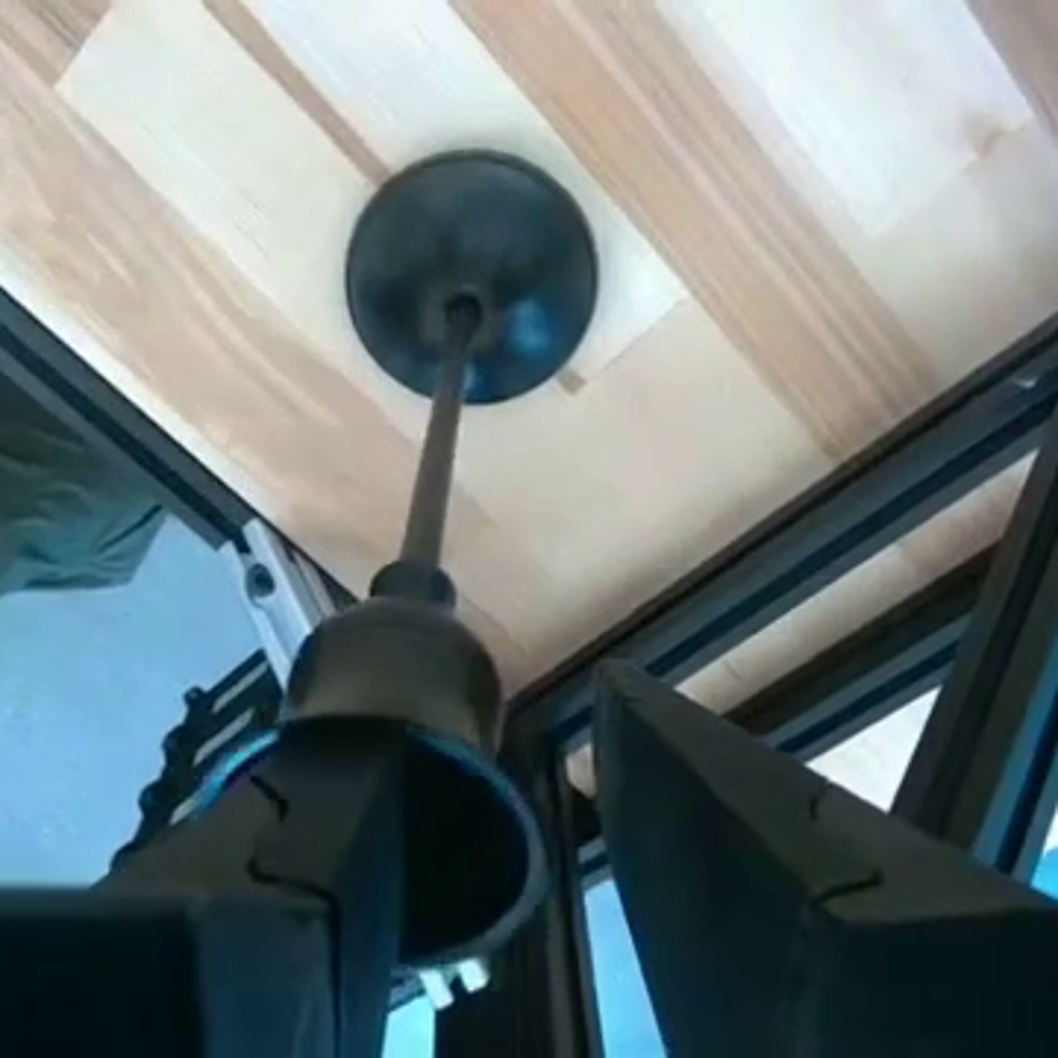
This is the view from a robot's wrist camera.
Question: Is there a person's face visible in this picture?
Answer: No, there isn't.

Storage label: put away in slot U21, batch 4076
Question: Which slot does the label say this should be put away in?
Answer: The label says it should go in slot U21.

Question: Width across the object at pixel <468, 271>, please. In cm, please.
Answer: Approx. 6.6 centimetres

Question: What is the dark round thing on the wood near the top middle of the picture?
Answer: It is a dark, round, dome-like disc with a thin rod coming out of it.

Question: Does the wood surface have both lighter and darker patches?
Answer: Yes, it does.

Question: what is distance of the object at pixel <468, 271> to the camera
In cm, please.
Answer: Approx. 24.5 centimetres

